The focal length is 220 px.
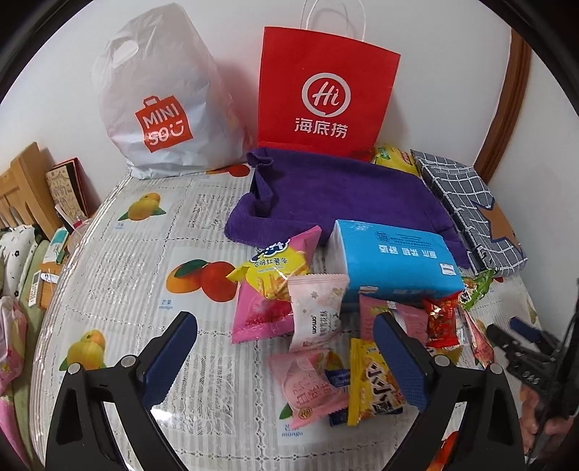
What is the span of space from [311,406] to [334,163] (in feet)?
1.270

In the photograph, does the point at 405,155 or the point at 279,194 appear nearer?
the point at 279,194

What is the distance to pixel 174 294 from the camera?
0.217 meters

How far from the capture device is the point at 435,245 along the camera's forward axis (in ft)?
0.726

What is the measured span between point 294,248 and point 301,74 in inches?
11.75

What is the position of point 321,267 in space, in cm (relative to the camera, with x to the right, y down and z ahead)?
(4.3, 1.8, 26.0)

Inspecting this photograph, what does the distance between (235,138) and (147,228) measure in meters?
0.218

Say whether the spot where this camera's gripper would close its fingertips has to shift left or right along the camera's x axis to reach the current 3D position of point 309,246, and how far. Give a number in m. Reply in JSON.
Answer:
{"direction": "right", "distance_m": 0.022}

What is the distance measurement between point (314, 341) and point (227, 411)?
99 mm

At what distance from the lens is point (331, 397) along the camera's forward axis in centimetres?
14.4

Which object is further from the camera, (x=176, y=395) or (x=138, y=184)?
(x=138, y=184)

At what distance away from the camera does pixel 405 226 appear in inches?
12.87

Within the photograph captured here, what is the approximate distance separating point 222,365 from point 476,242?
1.343ft

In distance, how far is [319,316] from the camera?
174mm

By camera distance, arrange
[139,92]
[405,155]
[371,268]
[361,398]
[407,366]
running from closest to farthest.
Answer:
1. [407,366]
2. [361,398]
3. [371,268]
4. [139,92]
5. [405,155]

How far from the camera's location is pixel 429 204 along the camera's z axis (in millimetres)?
345

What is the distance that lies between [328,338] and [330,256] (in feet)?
0.312

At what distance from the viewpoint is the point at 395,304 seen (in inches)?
7.48

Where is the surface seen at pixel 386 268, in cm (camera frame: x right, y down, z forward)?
(9.5, 1.6, 19.4)

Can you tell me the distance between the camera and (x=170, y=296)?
21.4 centimetres

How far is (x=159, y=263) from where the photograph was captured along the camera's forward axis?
0.784 feet

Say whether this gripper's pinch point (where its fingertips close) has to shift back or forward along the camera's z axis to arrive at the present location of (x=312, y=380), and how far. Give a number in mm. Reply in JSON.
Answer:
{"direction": "forward", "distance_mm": 22}

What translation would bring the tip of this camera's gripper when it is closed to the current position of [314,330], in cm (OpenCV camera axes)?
(2.5, 3.0, 4.5)

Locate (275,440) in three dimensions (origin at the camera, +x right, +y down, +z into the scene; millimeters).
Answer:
(-7, 154, 134)

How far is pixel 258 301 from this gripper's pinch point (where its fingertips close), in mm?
56

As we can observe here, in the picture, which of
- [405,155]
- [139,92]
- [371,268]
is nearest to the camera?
[371,268]

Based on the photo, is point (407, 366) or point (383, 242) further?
point (383, 242)
